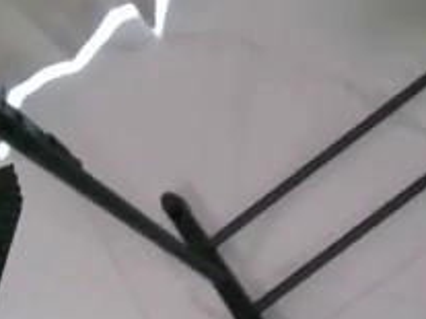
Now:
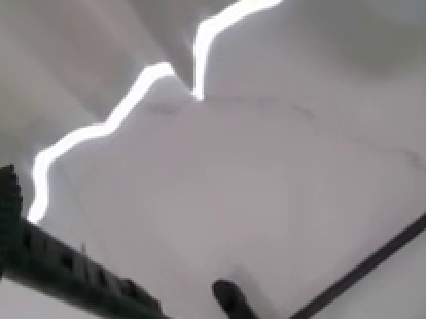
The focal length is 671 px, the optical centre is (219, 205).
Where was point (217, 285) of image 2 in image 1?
[164, 196]
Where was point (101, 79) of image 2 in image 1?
[69, 17]
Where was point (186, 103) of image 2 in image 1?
[147, 41]
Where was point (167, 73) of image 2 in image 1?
[132, 14]
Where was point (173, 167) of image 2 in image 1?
[133, 97]
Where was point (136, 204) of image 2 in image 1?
[98, 131]
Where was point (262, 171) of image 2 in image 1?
[211, 98]
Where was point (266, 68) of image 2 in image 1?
[219, 7]
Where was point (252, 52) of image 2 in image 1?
out of view
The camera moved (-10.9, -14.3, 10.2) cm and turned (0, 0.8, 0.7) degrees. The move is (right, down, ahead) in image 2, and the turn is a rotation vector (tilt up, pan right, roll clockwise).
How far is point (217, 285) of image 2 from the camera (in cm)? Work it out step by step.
In image 1: (164, 196)
Lens distortion: small
With the camera's turn undone = (164, 196) rotated by (0, -0.8, -0.7) degrees = (154, 197)
Disparity in y = 197 − 285 = -88 px
Pixels from centre = 197 − 205 = -8 px
Depth = (focal length × move down − pixels from centre × move ahead) / disparity = (671 × (-14.3) − (-8) × 10.2) / (-88) = (-9595.3 − (-81.6)) / (-88) = -9513.7 / (-88) = 108.1 cm
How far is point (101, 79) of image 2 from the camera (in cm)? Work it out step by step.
In image 1: (69, 17)
Lens distortion: small
With the camera's turn undone = (69, 17) rotated by (0, -0.8, -0.7) degrees = (57, 18)
Disparity in y = 18 − 79 = -61 px
Pixels from centre = 18 − 205 = -187 px
Depth = (focal length × move down − pixels from centre × move ahead) / disparity = (671 × (-14.3) − (-187) × 10.2) / (-61) = (-9595.3 − (-1907.4)) / (-61) = -7687.9 / (-61) = 126.0 cm
